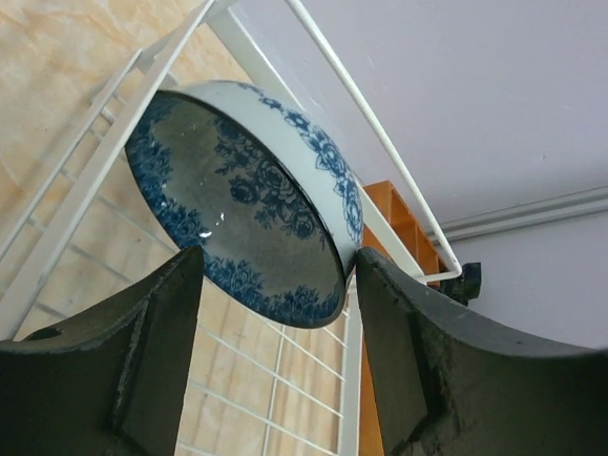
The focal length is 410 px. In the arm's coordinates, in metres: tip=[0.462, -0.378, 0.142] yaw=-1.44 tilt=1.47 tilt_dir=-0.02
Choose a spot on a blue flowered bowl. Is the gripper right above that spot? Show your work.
Blue flowered bowl: at (243, 180)
Spot straight below the gripper: (280, 257)
Offset right in the image ≈ 0.013 m, ignoring height (the point only appears left of the landing spot because of the viewpoint)
Offset up in the image ≈ 0.053 m
Image right, in the arm's axes = (cos(yaw), sin(yaw)) = (cos(-1.44), sin(-1.44)) = (0.130, -0.991)
Image up, in the arm's axes = (-sin(yaw), cos(yaw)) = (0.991, 0.130)
Move = offset right × image right + offset up × image up = 0.013 × (0.130, -0.991) + 0.053 × (0.991, 0.130) = (0.054, -0.006) m
Goal = tip + move = (0.462, -0.378) + (0.054, -0.006) = (0.516, -0.384) m
Length of the move = √(0.054² + (-0.006)²) = 0.054 m
Lined up (within 0.02 m)? 0.054 ≥ 0.02, so no
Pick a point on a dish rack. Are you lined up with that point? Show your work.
Dish rack: at (298, 392)
Spot straight below the gripper: (280, 257)
Offset right in the image ≈ 0.194 m
Offset up in the image ≈ -0.023 m
Image right, in the arm's axes = (cos(yaw), sin(yaw)) = (cos(-1.44), sin(-1.44)) = (0.130, -0.991)
Image up, in the arm's axes = (-sin(yaw), cos(yaw)) = (0.991, 0.130)
Move = offset right × image right + offset up × image up = 0.194 × (0.130, -0.991) + (-0.023) × (0.991, 0.130) = (0.002, -0.195) m
Goal = tip + move = (0.462, -0.378) + (0.002, -0.195) = (0.464, -0.573) m
Length of the move = √(0.002² + (-0.195)²) = 0.195 m
Lined up (within 0.02 m)? 0.195 ≥ 0.02, so no
